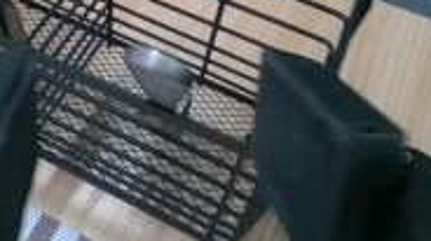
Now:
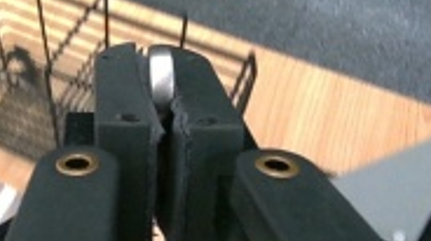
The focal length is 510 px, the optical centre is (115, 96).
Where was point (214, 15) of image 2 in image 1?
out of view
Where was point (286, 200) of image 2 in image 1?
on the gripper
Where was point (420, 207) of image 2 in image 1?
out of view
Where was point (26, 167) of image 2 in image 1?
out of view
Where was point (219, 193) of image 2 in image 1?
on the gripper
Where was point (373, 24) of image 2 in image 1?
out of view
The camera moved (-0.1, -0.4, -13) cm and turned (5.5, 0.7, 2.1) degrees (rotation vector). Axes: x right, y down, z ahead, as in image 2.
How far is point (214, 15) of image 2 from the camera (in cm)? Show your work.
Same point in image 1: out of view, so can't triangulate
Estimated depth ≈ 136.6 cm
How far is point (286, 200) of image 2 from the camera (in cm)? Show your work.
Same point in image 1: it moves with the camera, so can't triangulate
Estimated depth ≈ 6.9 cm
